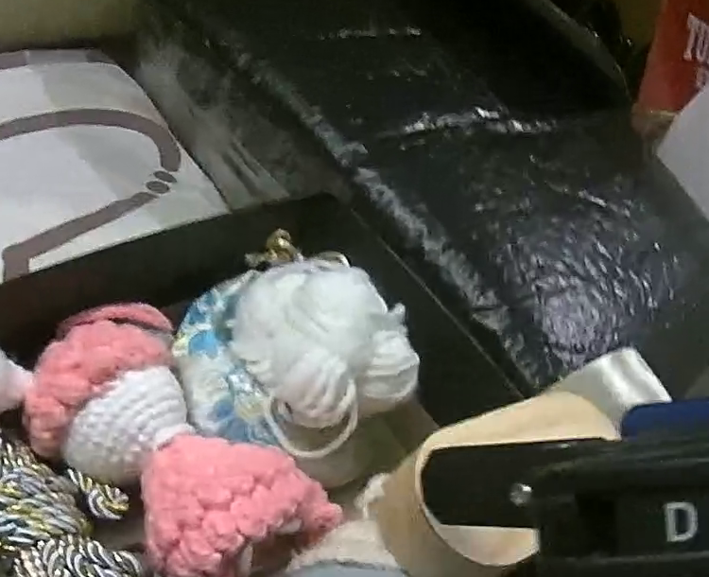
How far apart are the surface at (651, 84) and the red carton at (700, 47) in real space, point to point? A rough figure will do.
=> approximately 8 centimeters
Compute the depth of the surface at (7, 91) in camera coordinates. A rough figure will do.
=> approximately 36 centimeters
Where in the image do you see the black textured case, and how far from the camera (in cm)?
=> (449, 132), 34 centimeters
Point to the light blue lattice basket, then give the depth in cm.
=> I can't answer that: there isn't a light blue lattice basket in the photo.
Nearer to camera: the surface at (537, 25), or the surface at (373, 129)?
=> the surface at (373, 129)
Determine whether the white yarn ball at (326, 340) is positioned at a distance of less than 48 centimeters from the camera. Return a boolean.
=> true
